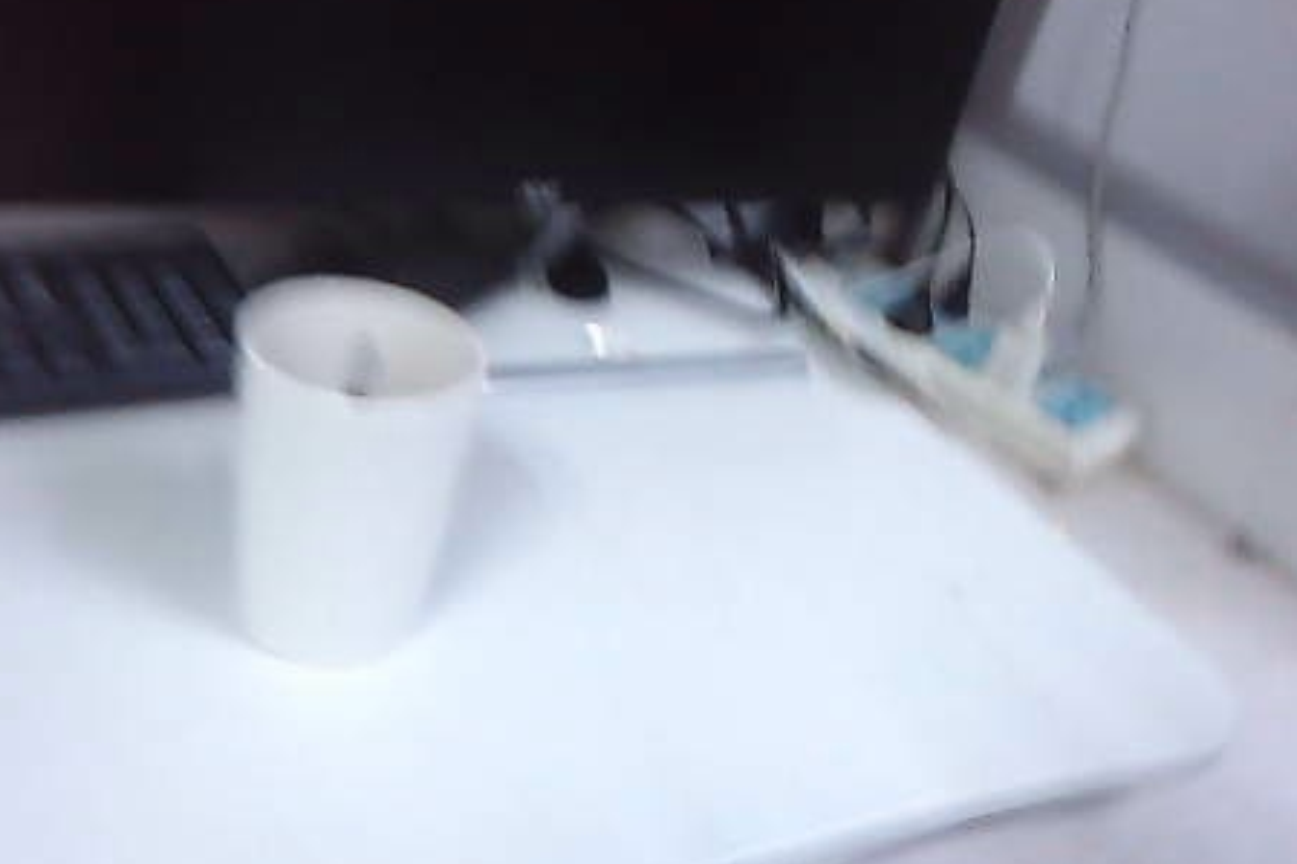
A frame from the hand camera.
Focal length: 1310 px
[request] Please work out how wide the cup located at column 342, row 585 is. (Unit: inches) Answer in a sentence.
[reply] In reality, the cup located at column 342, row 585 is 2.9 inches wide.
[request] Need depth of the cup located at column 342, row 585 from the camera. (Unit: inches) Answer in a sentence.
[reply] The scene depth at the cup located at column 342, row 585 is 18.1 inches.
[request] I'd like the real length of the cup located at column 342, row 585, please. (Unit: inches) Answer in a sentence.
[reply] The object referred to as the cup located at column 342, row 585 is roughly 5.5 inches long.
